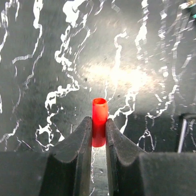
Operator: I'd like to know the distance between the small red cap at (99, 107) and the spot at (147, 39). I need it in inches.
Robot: ~9.0 inches
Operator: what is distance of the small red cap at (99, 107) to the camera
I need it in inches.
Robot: The small red cap at (99, 107) sits about 5.1 inches away.
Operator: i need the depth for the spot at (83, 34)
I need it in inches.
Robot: The depth is 11.6 inches.
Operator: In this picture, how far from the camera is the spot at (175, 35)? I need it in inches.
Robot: About 12.5 inches.
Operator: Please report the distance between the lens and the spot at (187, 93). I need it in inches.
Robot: Close to 12.8 inches.
